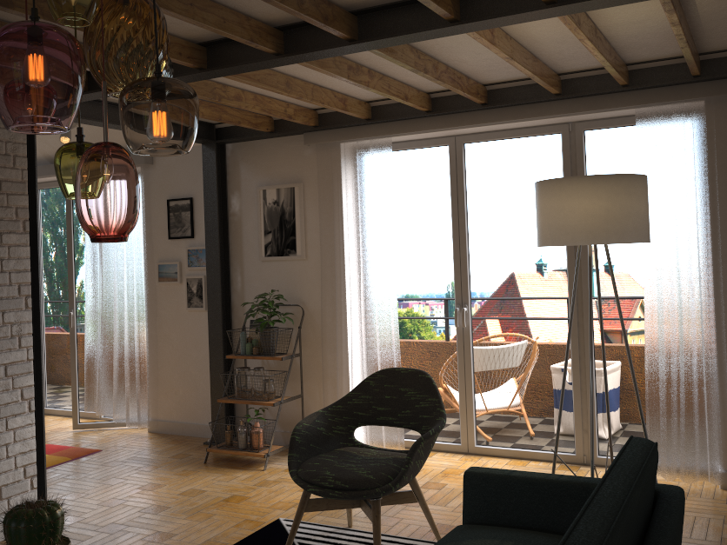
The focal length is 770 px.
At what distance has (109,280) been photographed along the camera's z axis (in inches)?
261

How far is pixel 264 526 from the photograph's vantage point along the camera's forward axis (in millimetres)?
4175

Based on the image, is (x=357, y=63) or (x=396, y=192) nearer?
(x=357, y=63)

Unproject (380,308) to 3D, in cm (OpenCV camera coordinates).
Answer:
(12, 25, 543)

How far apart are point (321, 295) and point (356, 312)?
311 mm

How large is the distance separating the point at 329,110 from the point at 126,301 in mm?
2493

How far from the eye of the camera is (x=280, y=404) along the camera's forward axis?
17.8ft

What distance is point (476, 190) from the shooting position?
540cm

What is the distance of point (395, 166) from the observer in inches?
223

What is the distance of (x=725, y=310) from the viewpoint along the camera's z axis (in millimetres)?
4443

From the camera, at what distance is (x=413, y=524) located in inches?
163

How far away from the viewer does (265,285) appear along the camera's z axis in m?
5.96

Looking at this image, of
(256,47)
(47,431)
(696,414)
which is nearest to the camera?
(256,47)

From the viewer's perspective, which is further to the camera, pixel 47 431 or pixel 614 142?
pixel 47 431

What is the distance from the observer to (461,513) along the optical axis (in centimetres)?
428

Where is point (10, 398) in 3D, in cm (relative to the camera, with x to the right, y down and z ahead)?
(-191, 68, 415)

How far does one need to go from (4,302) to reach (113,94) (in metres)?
2.53

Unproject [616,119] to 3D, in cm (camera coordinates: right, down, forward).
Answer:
(162, -98, 494)

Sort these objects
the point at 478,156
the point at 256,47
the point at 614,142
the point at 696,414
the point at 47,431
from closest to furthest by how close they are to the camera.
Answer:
the point at 256,47, the point at 696,414, the point at 614,142, the point at 478,156, the point at 47,431

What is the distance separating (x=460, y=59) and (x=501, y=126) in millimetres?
990

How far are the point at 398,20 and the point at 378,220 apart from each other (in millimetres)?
2282

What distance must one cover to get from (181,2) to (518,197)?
9.82 feet

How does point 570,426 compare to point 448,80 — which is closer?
point 448,80
